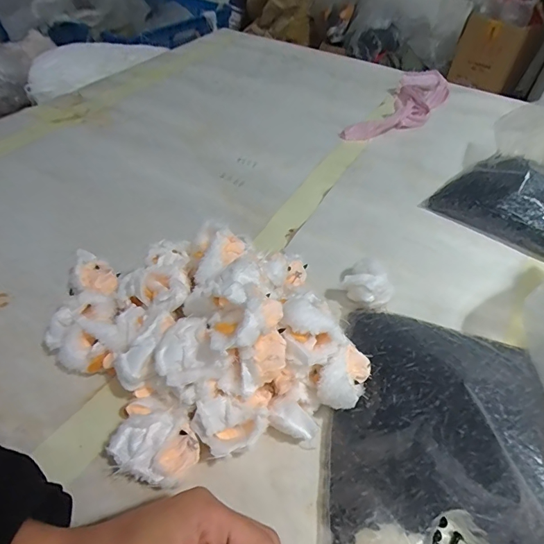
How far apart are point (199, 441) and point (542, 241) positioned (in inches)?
18.67

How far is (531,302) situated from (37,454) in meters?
0.455

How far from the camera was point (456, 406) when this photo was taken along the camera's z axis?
0.327 metres

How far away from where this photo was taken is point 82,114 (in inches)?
27.84

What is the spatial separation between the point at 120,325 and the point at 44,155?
0.378 meters

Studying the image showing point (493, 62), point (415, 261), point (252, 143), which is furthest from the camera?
point (493, 62)

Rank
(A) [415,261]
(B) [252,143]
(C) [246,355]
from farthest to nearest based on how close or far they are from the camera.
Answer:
(B) [252,143] > (A) [415,261] > (C) [246,355]

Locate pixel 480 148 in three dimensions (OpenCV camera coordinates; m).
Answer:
(0.363, -0.215, 0.690)

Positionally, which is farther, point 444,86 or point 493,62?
point 493,62

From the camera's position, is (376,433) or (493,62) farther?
(493,62)

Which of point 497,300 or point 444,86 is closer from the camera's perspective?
point 497,300

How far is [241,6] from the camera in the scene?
2.146m

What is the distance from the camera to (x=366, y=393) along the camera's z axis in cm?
34.8

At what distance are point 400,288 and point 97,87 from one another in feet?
2.219

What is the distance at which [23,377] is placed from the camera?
0.362 meters

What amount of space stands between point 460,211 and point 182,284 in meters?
0.392

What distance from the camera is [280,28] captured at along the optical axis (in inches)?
84.38

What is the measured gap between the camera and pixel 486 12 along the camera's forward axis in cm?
179.1

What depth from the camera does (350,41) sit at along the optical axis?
2120 millimetres

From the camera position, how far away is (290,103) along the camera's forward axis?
0.777 m

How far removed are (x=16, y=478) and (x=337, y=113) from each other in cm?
73.0

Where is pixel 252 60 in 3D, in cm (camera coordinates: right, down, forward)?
(-4.4, -48.8, 91.3)

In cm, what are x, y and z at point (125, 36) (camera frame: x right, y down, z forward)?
(-64.3, -103.2, 173.7)
